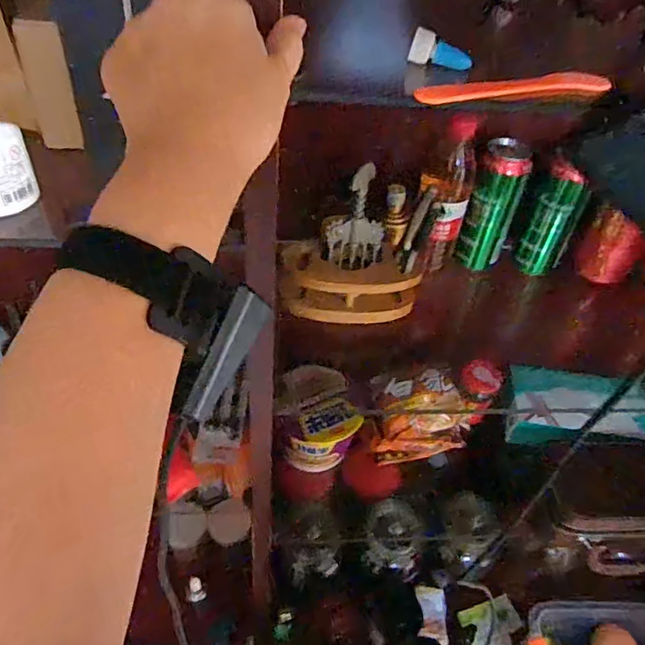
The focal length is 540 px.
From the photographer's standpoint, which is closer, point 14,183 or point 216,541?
point 14,183

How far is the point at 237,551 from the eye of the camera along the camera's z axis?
985 millimetres

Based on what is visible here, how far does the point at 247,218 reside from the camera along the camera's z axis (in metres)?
0.632

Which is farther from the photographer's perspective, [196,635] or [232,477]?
[232,477]

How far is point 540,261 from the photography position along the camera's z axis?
706 millimetres

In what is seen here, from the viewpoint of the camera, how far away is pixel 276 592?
3.120ft

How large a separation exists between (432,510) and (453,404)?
0.319 meters

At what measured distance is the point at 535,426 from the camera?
922 millimetres

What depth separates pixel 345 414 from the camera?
2.741ft

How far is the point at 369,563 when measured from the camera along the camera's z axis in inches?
38.40

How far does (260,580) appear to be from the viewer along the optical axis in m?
0.963

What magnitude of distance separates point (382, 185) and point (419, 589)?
73.8cm

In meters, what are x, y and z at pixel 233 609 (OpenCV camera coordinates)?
(-0.156, 0.506, 0.950)

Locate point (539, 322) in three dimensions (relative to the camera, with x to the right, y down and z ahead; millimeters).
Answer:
(356, -1, 885)

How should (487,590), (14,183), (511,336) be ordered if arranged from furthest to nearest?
(487,590), (511,336), (14,183)

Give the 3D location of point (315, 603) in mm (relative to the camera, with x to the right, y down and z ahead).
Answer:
(-13, 489, 938)

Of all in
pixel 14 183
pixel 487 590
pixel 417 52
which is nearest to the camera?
pixel 417 52

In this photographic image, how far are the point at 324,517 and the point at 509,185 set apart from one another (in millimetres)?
661

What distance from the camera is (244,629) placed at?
36.87 inches

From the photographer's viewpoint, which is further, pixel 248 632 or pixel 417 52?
pixel 248 632

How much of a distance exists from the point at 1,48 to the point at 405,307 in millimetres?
469

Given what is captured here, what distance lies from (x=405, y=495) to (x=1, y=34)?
91.4cm

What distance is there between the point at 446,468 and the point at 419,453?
226mm
